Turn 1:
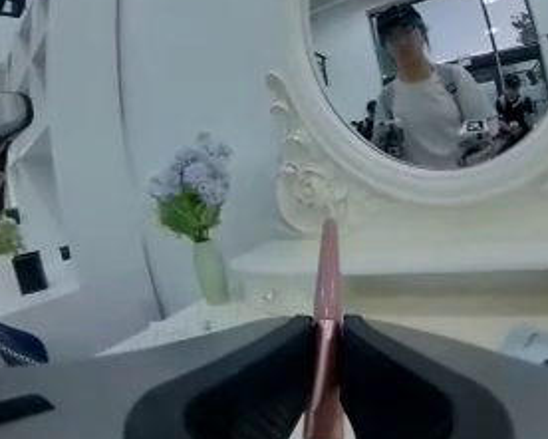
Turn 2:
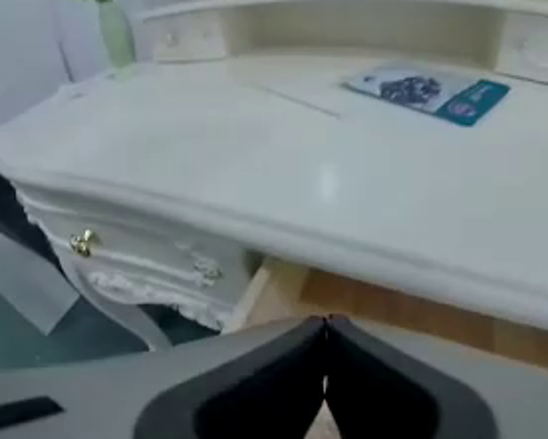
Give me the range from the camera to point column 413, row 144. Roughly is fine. Roughly 18 cm.
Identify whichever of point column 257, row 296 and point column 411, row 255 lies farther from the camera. I'd go with point column 257, row 296.
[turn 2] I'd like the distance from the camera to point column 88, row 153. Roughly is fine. Maybe 25 cm.
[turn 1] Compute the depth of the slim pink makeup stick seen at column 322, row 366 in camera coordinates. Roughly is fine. 11 cm from the camera.
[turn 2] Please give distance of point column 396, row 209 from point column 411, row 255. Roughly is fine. Somewhere around 3 cm.
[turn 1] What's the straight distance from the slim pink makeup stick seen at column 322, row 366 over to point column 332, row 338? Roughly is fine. 1 cm
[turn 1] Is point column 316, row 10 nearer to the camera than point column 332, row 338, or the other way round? Closer: point column 332, row 338
